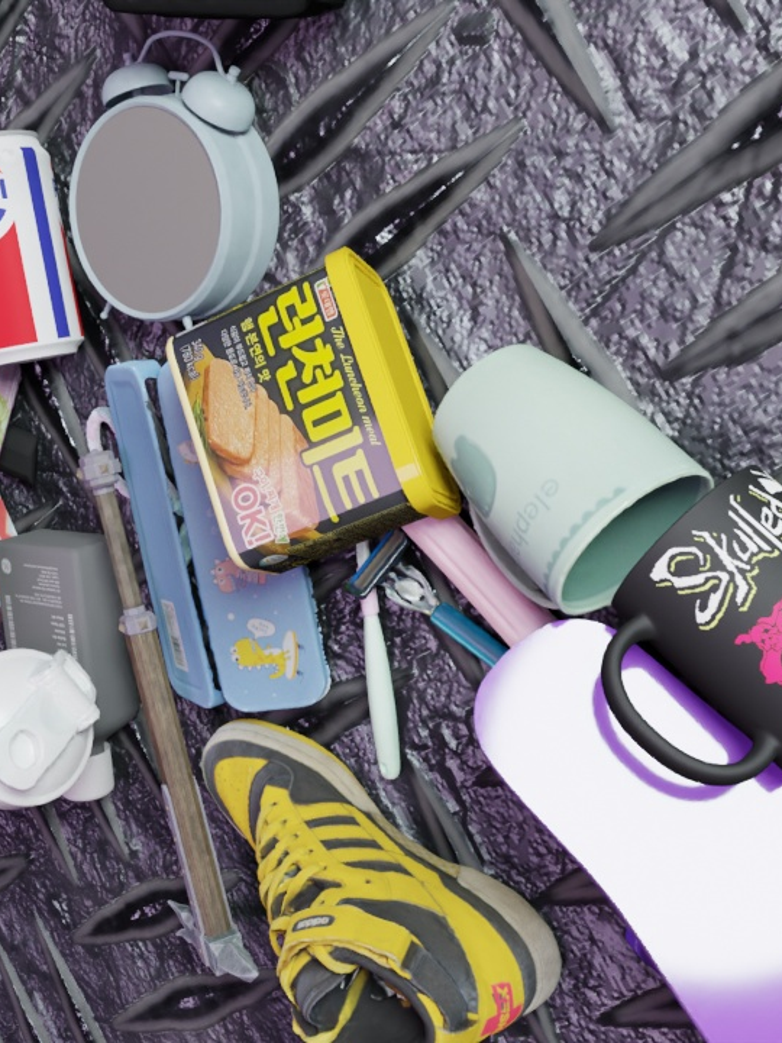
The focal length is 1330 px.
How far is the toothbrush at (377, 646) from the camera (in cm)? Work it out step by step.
Edges: (362, 541), (391, 780)
Actual span across the view ≈ 12.9 cm
Apparent span = √((391 - 362)² + (780 - 541)²) = 241 px
Depth = focal length × actual span / apparent span = 1330 × 12.9 / 241 = 71.2 cm
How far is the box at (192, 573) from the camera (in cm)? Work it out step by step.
Edges: (168, 369), (243, 713)
Actual span across the view ≈ 19.9 cm
Apparent span = √((243 - 168)² + (713 - 369)²) = 352 px
Depth = focal length × actual span / apparent span = 1330 × 19.9 / 352 = 75.2 cm
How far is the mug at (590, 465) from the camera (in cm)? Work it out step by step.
Edges: (450, 385), (643, 555)
Actual span across the view ≈ 11.5 cm
Apparent span = √((643 - 450)² + (555 - 385)²) = 257 px
Depth = focal length × actual span / apparent span = 1330 × 11.5 / 257 = 59.5 cm
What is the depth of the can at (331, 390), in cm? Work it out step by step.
Edges: (269, 290), (354, 542)
Actual span across the view ≈ 12.9 cm
Apparent span = √((354 - 269)² + (542 - 290)²) = 266 px
Depth = focal length × actual span / apparent span = 1330 × 12.9 / 266 = 64.5 cm
